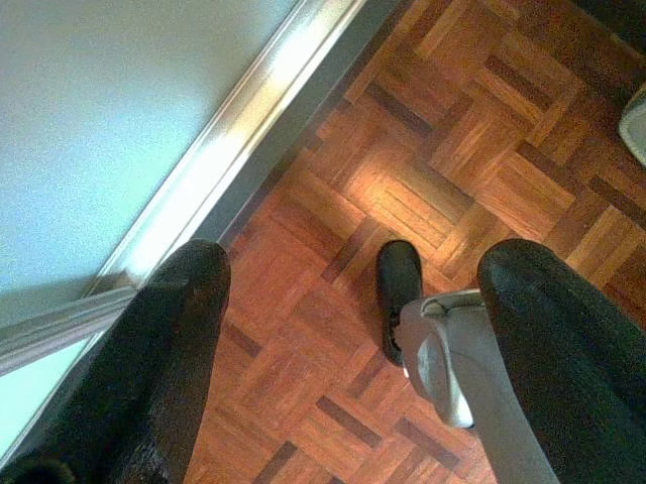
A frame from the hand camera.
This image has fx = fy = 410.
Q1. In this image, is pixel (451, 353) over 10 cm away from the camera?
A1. yes

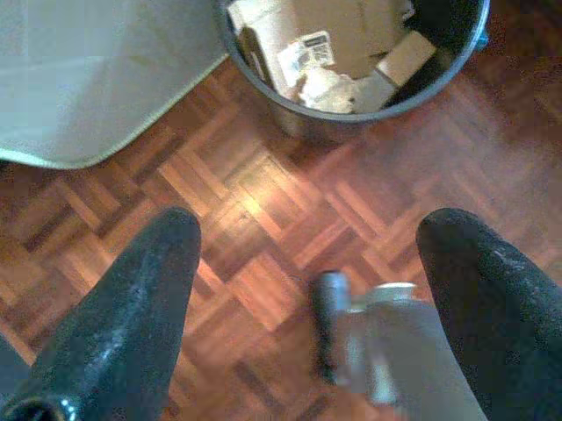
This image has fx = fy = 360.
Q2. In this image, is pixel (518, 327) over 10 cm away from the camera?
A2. no

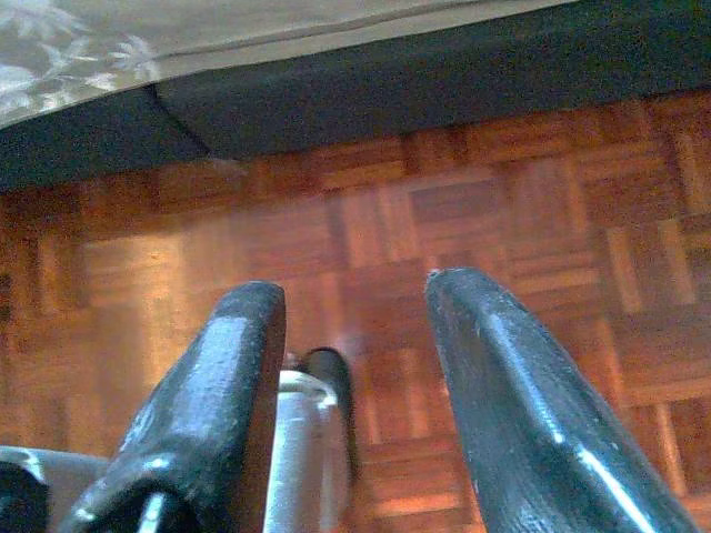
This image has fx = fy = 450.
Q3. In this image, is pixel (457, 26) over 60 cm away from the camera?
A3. no

